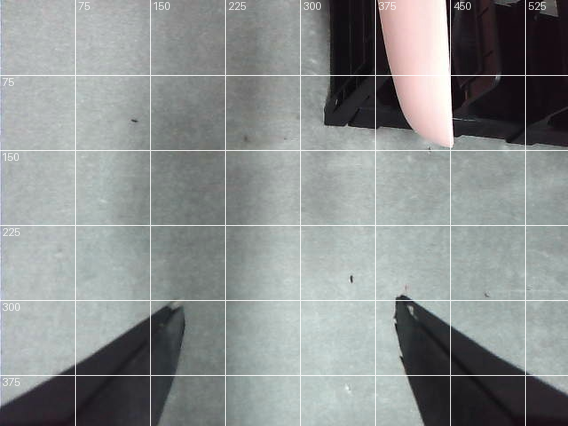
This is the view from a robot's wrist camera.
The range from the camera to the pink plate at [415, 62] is 190 mm.
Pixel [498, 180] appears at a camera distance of 329 mm.
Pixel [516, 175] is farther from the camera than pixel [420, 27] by 155 mm.
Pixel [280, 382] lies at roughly 260 mm from the camera.
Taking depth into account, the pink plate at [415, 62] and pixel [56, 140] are 216 mm apart.
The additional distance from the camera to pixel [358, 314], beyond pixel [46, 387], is 203 mm.
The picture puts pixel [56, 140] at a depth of 253 mm.
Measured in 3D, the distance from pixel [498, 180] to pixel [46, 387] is 336 mm.
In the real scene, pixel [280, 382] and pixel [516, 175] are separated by 250 mm, point to point.
